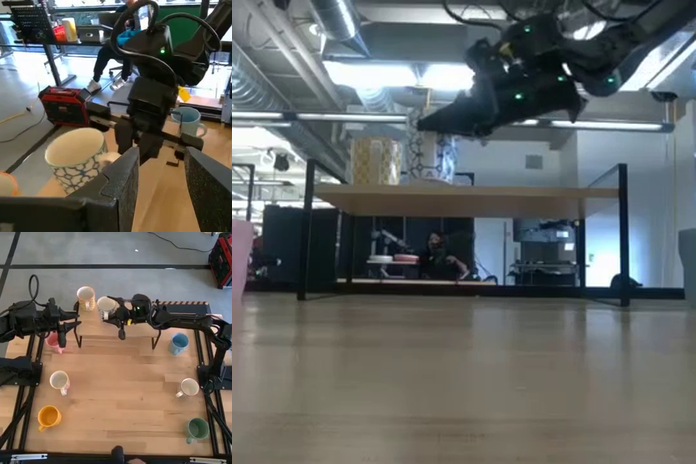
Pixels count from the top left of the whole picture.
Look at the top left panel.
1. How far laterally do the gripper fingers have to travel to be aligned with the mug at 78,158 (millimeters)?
left by 107
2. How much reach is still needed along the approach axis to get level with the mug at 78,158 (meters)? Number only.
0.183
